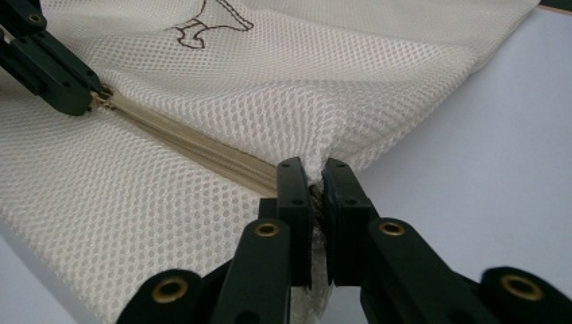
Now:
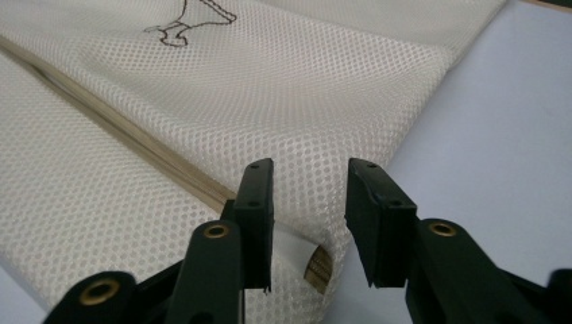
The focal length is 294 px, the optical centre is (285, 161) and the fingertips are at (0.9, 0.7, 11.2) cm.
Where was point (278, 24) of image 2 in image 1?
[295, 32]
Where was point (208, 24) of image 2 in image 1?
[226, 28]
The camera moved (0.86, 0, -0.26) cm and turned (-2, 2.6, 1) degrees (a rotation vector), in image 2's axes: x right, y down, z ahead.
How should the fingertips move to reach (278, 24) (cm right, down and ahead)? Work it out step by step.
In image 1: (295, 32)
Lens distortion: small
Corrected for the turn = (295, 32) rotated by (2, -2.6, -1) degrees = (279, 20)
Shift in y = 20 - 24 = -4 px, too small to triangulate
Estimated depth ≈ 26.5 cm
Right of the camera = (x - centre x) · depth / focal length = (278 - 285) · 26.5 / 294 = -0.6 cm
Down from the camera = (y - centre y) · depth / focal length = (24 - 161) · 26.5 / 294 = -12.3 cm
Offset = (right, down, depth) - fingertips = (-0.6, -12.3, 26.5) - (0.9, 0.7, 11.2) = (-1.5, -13.0, 15.3) cm
Would the fingertips close on that exact spot? no
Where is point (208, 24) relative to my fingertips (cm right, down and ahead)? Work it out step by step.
In image 1: (226, 28)
Lens distortion: small
Corrected for the turn = (226, 28) rotated by (2, -2.6, -1) degrees = (208, 15)
Shift in y = 15 - 24 = -9 px, too small to triangulate
Estimated depth ≈ 27.2 cm
Right of the camera = (x - centre x) · depth / focal length = (208 - 285) · 27.2 / 294 = -7.1 cm
Down from the camera = (y - centre y) · depth / focal length = (24 - 161) · 27.2 / 294 = -12.7 cm
Offset = (right, down, depth) - fingertips = (-7.1, -12.7, 27.2) - (0.9, 0.7, 11.2) = (-8.0, -13.4, 16.0) cm
Would the fingertips close on that exact spot? no
